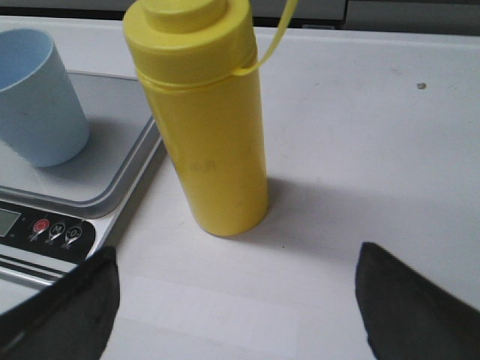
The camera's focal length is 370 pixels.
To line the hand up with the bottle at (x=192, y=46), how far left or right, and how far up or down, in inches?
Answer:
For a straight-on approach to the bottle at (x=192, y=46), shift the end effector 0.9 in left and 2.6 in up.
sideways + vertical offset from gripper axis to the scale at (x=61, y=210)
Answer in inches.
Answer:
Aligning the claw with the scale at (x=61, y=210) in gripper coordinates takes 5.4 in left and 2.2 in down.
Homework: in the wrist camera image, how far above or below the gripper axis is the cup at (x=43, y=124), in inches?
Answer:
In the end effector frame, the vertical misalignment between the approach axis and the cup at (x=43, y=124) is 0.5 in up.
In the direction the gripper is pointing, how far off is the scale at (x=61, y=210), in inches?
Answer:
The forward distance from the fingertips along the gripper's axis to the scale at (x=61, y=210) is 6.1 in.
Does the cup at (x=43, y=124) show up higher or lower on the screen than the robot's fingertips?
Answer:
The cup at (x=43, y=124) is higher in the photo.
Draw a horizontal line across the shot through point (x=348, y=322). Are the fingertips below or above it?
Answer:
The fingertips appear above point (x=348, y=322) in the shot.
